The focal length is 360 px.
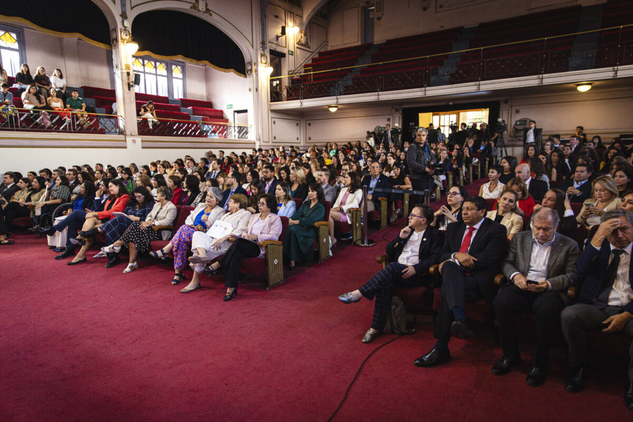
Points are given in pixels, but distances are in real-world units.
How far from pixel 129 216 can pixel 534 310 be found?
456cm

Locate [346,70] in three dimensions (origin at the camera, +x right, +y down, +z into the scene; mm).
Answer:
(1051, -4873, 12539)

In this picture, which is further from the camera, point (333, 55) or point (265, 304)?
point (333, 55)

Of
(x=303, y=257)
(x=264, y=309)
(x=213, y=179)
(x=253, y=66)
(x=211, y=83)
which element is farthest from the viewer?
(x=211, y=83)

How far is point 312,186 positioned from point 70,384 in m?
2.94

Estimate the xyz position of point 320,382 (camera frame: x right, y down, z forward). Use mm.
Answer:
(27, 1029, 2174)

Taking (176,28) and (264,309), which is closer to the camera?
(264,309)

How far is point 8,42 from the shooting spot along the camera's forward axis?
10.2 metres

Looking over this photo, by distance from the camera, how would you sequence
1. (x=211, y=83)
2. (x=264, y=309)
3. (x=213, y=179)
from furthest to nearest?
(x=211, y=83) > (x=213, y=179) > (x=264, y=309)

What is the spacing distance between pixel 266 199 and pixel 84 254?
2812 mm

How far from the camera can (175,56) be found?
10328 mm

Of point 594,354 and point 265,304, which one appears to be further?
point 265,304

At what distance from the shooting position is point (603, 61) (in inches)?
313

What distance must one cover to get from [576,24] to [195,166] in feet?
36.1

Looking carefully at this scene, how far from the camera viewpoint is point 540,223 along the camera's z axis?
2326 mm

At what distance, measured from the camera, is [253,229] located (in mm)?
3885

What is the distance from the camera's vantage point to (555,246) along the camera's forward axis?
237 cm

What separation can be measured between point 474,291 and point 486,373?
518 mm

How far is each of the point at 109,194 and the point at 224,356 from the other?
12.8 feet

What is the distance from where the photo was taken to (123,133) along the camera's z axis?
9328mm

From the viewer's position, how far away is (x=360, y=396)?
2.04 meters

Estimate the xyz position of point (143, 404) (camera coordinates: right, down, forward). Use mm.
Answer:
(-967, 1082, 2020)

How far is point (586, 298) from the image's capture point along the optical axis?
2.16 m
